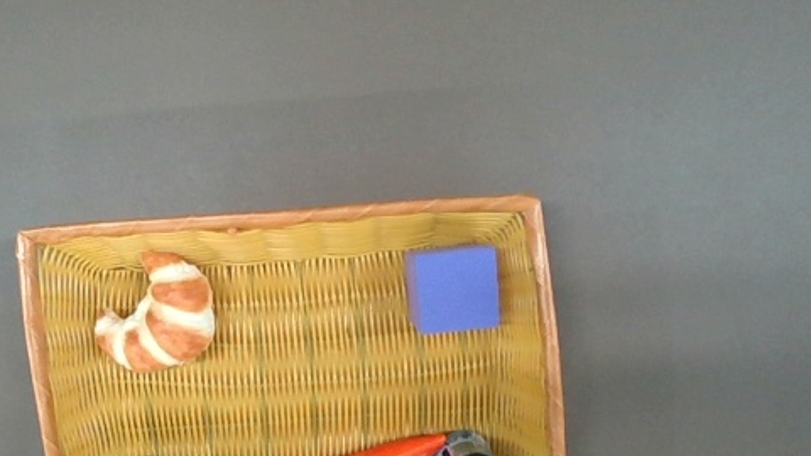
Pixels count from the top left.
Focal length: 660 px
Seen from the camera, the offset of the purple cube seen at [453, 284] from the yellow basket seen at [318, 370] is 10 centimetres right, 7 centimetres up and 7 centimetres back.
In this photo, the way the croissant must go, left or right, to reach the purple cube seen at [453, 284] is right.
